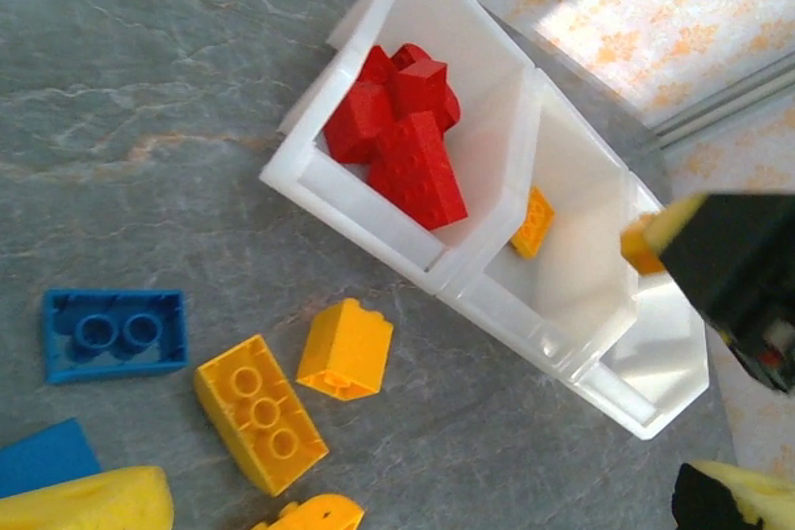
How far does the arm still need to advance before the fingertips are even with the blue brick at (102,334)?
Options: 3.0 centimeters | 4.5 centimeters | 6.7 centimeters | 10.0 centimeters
10.0 centimeters
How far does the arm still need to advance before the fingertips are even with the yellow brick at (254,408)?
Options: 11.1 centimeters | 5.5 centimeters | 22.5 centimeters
11.1 centimeters
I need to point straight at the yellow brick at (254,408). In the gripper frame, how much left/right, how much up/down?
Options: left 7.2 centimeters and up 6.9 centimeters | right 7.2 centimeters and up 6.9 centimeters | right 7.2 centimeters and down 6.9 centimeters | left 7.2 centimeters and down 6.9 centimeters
left 7.2 centimeters and down 6.9 centimeters
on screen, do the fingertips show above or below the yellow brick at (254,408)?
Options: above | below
below
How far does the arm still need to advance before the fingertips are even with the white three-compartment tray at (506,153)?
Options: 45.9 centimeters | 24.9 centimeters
24.9 centimeters
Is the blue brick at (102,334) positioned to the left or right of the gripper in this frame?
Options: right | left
left
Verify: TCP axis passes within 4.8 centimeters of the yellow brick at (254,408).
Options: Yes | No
No
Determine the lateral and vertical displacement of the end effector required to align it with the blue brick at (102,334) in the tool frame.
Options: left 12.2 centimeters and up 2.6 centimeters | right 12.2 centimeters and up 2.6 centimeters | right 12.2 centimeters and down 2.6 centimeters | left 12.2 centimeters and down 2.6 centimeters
left 12.2 centimeters and down 2.6 centimeters
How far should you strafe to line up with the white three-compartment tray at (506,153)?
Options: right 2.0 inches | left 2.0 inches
right 2.0 inches
